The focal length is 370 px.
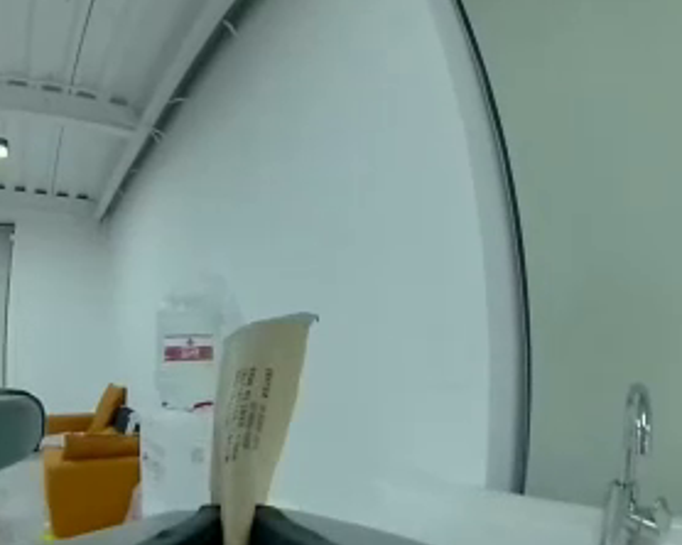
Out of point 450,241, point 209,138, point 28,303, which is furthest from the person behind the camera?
point 28,303

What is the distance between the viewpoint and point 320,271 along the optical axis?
1127 mm

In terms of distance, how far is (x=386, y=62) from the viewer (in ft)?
3.428

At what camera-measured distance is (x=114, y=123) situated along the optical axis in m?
2.345

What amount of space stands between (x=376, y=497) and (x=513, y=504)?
0.341 meters

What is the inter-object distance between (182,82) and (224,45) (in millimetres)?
539

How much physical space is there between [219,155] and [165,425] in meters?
1.301

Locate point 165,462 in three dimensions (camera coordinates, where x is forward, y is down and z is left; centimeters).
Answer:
(113.4, 70.0, 61.7)

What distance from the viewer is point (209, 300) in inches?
56.70

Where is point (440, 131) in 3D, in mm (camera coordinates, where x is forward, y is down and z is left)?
(900, -335, -244)

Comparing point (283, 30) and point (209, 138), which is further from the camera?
point (209, 138)

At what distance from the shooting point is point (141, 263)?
255.5 cm

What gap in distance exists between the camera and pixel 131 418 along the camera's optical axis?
2345 mm

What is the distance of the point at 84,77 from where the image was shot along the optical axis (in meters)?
2.029

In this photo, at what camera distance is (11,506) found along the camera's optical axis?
151.2 centimetres

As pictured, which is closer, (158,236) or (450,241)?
(450,241)

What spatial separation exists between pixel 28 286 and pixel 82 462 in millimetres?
2890

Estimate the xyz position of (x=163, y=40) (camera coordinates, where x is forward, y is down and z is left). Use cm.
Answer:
(193.8, -146.7, 99.2)

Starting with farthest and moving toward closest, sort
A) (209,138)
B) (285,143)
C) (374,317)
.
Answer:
(209,138)
(285,143)
(374,317)

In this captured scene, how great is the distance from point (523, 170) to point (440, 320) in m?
0.441

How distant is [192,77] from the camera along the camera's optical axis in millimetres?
2227

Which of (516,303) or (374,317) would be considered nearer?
(516,303)

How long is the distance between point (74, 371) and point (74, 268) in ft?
3.960
